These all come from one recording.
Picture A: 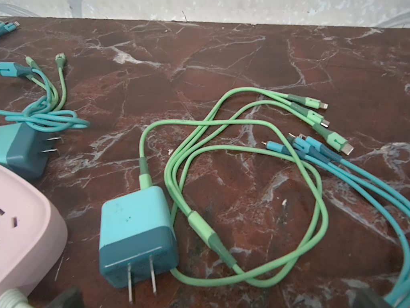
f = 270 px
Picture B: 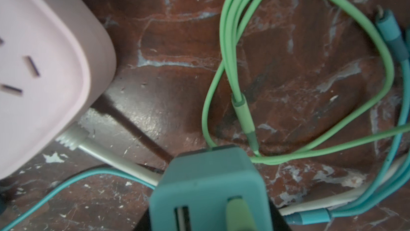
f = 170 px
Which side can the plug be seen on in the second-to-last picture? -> left
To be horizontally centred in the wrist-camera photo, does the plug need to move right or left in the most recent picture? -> left
